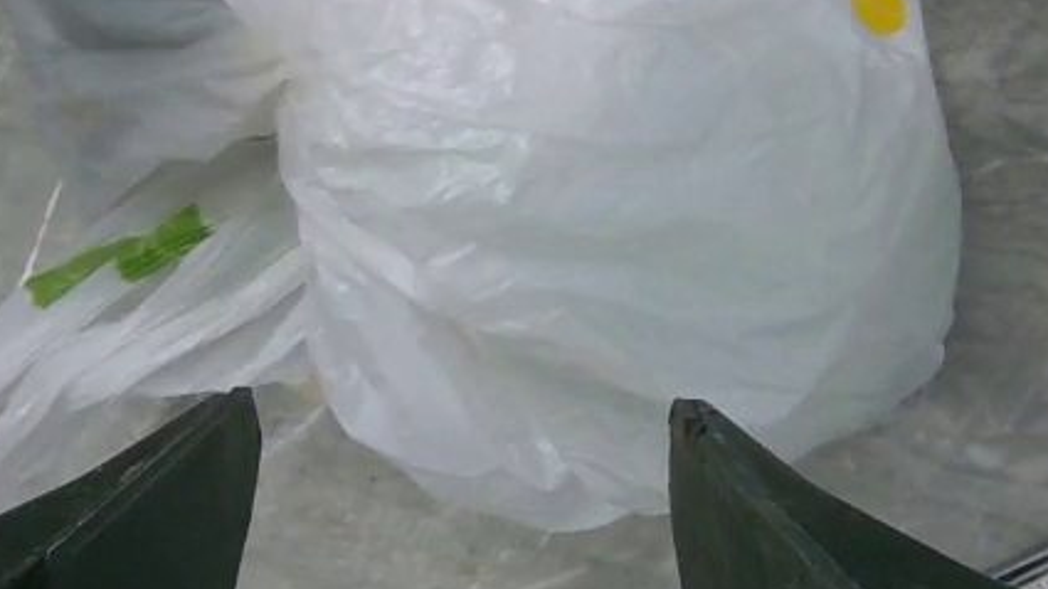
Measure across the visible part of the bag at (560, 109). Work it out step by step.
Physical size ≈ 18.8 cm
Endpoints: (37, 100), (942, 116)
Size in the image = √((942 − 37)² + (116 − 100)²) = 905 px
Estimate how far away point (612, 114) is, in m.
0.173
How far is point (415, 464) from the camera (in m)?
0.210
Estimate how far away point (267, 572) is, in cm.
33.7
